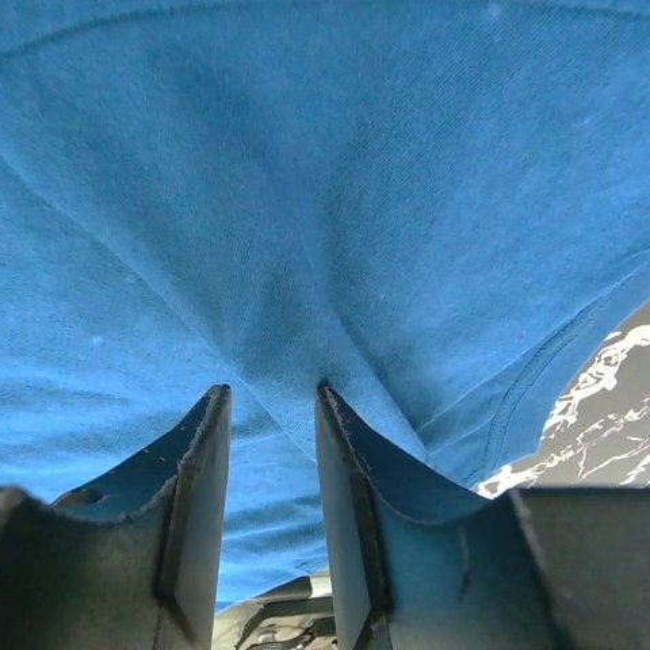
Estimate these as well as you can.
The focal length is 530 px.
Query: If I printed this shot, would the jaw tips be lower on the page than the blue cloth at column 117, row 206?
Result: yes
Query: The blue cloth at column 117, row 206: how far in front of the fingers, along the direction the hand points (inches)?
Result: about 0.7 inches
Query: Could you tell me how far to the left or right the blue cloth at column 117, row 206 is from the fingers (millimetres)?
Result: left by 35 millimetres
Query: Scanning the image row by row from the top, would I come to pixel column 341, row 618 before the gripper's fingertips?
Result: no
